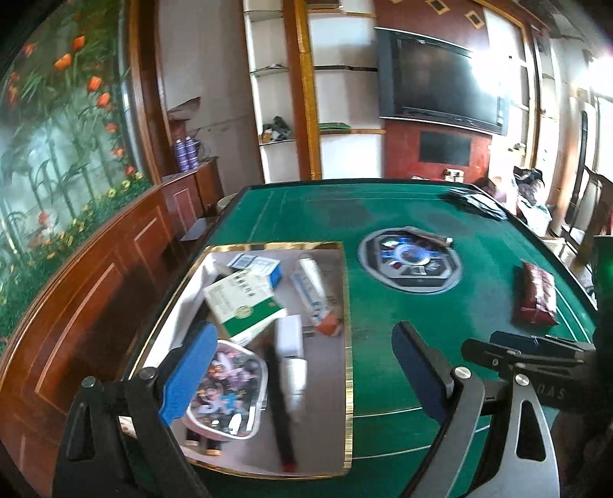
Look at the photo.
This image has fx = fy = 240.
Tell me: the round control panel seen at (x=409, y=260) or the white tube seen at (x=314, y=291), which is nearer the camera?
It looks like the white tube is nearer.
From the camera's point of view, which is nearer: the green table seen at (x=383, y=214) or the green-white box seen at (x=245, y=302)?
The green-white box is nearer.
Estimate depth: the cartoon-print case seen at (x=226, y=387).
It's about 7.2 inches away.
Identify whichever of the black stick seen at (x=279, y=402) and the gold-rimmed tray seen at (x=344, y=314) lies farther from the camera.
That would be the gold-rimmed tray.
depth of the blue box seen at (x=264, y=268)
It's 13.0 inches away.
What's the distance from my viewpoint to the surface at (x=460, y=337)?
Somewhere near 9.4 inches.
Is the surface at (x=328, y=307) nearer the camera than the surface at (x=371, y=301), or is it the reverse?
The surface at (x=328, y=307) is closer.
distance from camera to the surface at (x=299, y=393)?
It's about 7.6 inches away.
